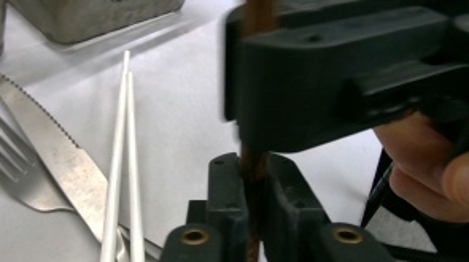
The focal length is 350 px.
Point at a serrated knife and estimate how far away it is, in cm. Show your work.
Pixel: (78, 177)
Edge pixels: (40, 155), (69, 135)
Size in the image = sqrt((69 - 40)**2 + (155 - 135)**2) = 35 px
Real size ~ 1.7 cm
Distance from the camera = focal length * real size / size in the image = 350 * 1.7 / 35 = 17.0 cm
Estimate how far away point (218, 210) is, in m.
0.077
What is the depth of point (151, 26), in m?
0.291
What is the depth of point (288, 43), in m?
0.055
